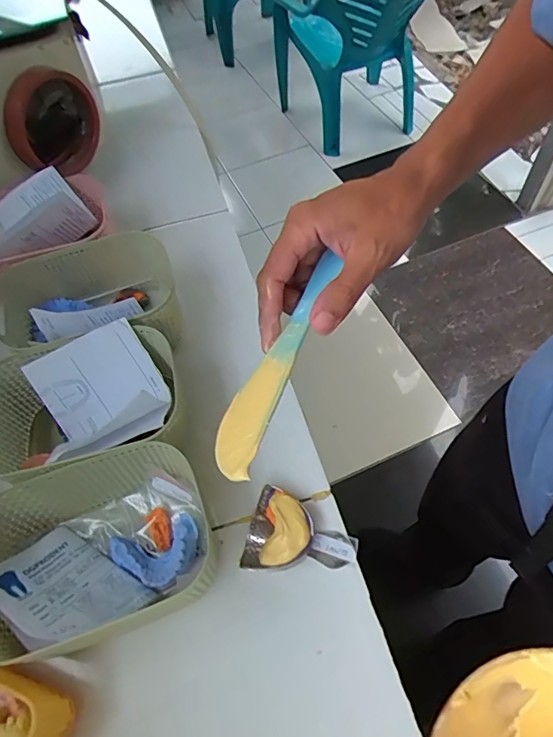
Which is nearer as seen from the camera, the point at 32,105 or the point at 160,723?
the point at 160,723

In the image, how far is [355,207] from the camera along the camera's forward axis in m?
0.286

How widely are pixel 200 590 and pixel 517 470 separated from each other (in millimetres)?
325

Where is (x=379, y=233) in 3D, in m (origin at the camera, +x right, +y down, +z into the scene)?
(0.060, -0.079, 0.278)

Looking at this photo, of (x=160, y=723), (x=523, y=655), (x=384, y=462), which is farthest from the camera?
(x=384, y=462)

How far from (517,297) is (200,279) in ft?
4.257

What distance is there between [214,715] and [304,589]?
10.5 centimetres

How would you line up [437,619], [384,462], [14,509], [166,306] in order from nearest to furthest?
[14,509]
[166,306]
[437,619]
[384,462]

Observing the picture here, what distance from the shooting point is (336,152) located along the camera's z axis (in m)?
2.066

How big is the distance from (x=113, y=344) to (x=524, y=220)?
5.721ft

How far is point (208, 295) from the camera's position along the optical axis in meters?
0.616

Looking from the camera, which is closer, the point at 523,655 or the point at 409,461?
the point at 523,655

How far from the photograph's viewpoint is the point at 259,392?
10.62 inches

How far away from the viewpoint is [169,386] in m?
0.454

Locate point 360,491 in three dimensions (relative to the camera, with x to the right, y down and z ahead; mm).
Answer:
(224, 328, 1265)

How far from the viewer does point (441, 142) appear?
30.5 cm

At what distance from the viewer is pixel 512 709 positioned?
0.832 ft

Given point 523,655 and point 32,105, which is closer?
point 523,655

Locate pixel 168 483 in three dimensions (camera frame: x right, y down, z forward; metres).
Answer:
(-0.091, 0.097, 0.399)

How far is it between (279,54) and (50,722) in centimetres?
240.1

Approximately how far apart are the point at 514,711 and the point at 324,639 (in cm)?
14.4

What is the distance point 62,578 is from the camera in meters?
0.360

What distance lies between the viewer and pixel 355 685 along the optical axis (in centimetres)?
34.7
